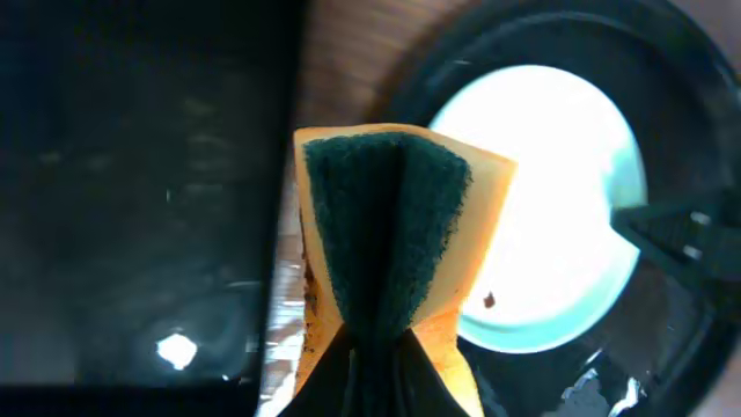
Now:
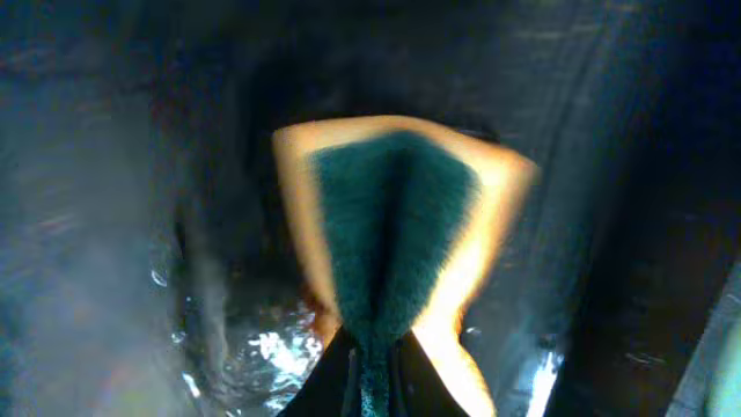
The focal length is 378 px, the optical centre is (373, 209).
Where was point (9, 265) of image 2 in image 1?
out of view
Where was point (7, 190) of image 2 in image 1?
out of view
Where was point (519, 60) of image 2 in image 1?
[204, 70]
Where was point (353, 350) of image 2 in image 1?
on the gripper
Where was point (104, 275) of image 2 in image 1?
out of view
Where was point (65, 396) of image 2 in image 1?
out of view
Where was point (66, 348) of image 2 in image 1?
out of view
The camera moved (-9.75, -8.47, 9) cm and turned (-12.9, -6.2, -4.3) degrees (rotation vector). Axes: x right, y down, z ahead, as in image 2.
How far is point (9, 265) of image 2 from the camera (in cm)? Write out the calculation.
Same point in image 1: out of view, so can't triangulate
Depth ≈ 8.7 cm
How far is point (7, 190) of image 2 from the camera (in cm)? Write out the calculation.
Same point in image 1: out of view, so can't triangulate
Depth ≈ 8.2 cm
